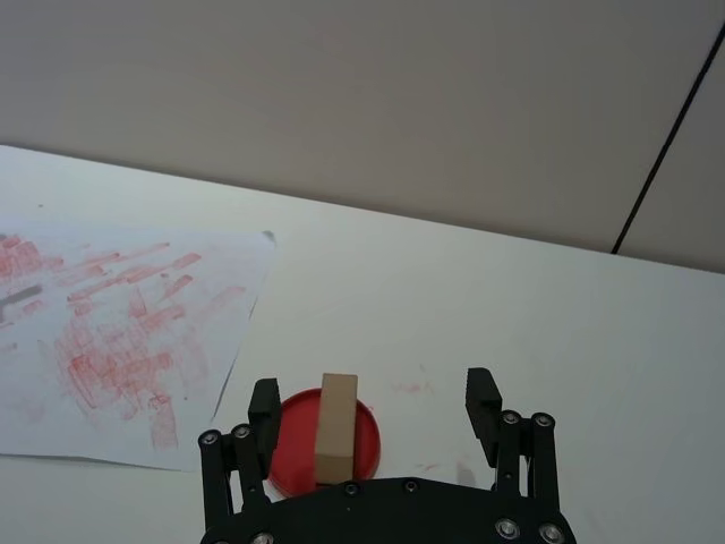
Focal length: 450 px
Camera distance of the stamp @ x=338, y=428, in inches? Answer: 8.7
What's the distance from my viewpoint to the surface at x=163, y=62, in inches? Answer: 15.3
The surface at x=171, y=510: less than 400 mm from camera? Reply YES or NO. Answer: YES
